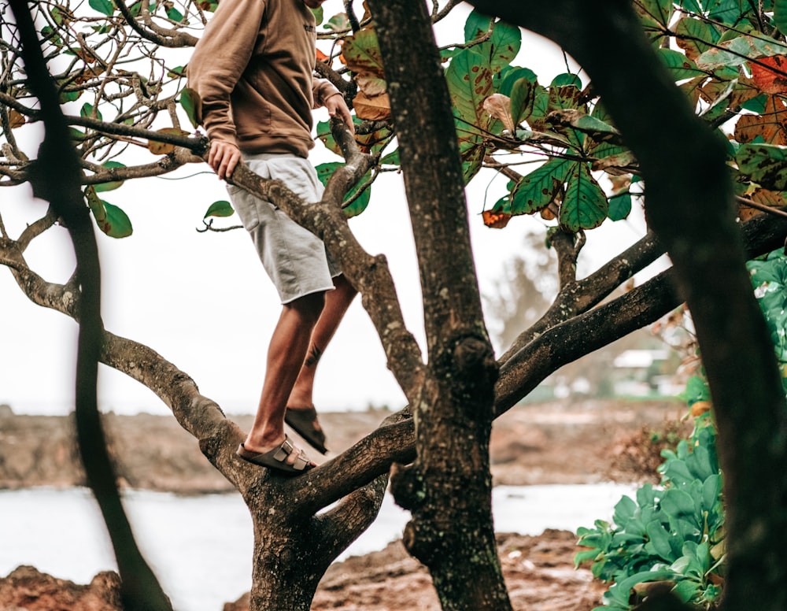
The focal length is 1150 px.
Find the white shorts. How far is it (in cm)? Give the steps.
Location: (282, 231)
Edge pixels: (264, 153), (305, 294)
Size in the image = sqrt((305 - 264)**2 + (294 - 153)**2) = 147 px
Physical size ~ 43.0 cm
Depth = focal length * physical size / size in the image = 1150 * 43.0 / 147 = 336.4 cm
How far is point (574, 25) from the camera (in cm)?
183.4
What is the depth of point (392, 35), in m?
2.322
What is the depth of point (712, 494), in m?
3.691
